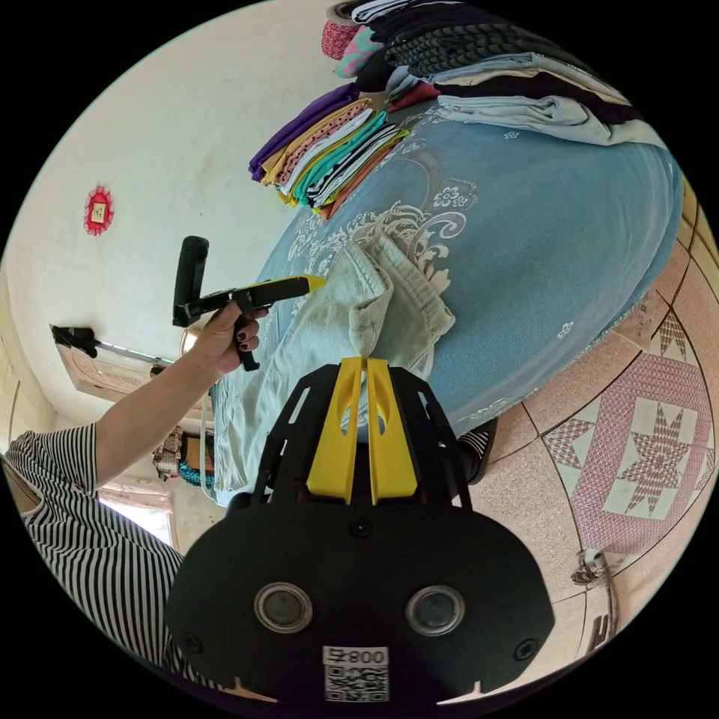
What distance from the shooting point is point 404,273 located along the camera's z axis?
0.790 feet

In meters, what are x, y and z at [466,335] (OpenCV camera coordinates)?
(0.102, -0.030, 0.194)

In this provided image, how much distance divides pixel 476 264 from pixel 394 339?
4.75 inches

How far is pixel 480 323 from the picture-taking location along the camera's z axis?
18.5cm

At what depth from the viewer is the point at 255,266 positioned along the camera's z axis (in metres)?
1.019

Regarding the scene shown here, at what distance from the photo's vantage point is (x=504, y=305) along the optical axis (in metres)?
0.170

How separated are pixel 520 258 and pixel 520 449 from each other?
0.658 meters

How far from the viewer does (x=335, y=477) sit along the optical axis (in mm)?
62

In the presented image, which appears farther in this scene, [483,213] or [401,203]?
[401,203]

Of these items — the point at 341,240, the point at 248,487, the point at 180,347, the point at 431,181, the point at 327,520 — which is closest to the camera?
the point at 327,520

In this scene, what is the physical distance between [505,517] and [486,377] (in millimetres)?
692

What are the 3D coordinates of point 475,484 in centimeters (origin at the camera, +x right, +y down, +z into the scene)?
(40.9, 42.7, 63.0)

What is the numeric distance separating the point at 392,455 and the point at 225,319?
243 millimetres

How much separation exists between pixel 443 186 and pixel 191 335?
5.081ft

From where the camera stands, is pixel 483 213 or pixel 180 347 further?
pixel 180 347

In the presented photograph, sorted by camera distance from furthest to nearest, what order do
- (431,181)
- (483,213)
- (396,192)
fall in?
1. (396,192)
2. (431,181)
3. (483,213)

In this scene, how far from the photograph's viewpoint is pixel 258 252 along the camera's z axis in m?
0.962

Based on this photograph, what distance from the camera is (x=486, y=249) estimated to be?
0.585 ft

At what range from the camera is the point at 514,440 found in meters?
0.571

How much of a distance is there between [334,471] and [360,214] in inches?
19.34

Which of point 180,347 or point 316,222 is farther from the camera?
point 180,347

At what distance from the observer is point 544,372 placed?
0.237 metres

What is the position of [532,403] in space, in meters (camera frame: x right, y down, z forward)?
(0.552, 0.119, 0.548)
